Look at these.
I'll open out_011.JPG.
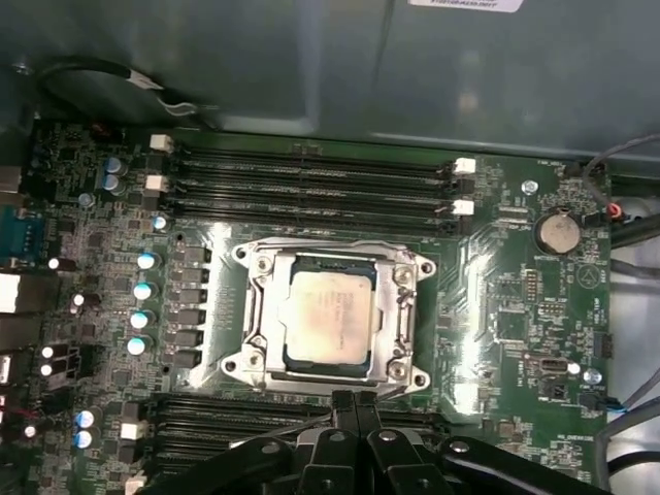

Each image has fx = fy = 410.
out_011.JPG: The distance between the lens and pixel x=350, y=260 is 204 millimeters.
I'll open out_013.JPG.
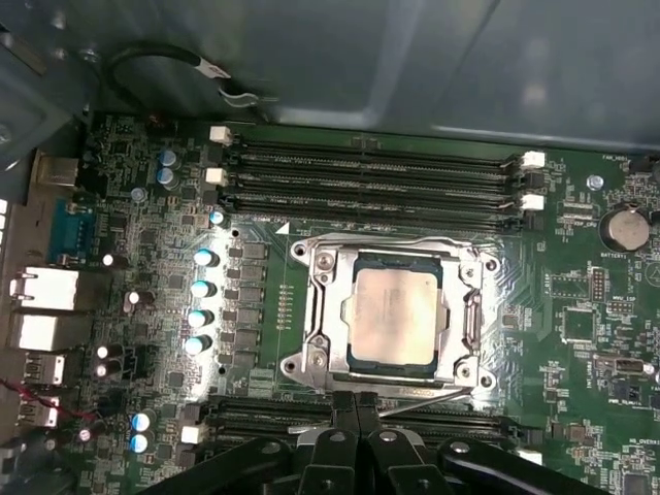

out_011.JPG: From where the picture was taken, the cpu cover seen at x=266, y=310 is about 200 millimeters away.
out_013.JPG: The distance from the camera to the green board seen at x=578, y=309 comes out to 200 millimeters.
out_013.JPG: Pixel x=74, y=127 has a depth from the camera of 199 millimeters.
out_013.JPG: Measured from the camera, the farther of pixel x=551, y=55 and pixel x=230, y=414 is pixel x=230, y=414.
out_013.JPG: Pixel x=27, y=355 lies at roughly 177 millimeters from the camera.
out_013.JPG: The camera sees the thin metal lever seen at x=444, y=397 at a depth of 192 millimeters.
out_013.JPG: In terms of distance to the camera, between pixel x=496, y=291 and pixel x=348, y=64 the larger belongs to pixel x=496, y=291.
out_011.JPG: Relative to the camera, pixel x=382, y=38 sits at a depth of 129 millimeters.
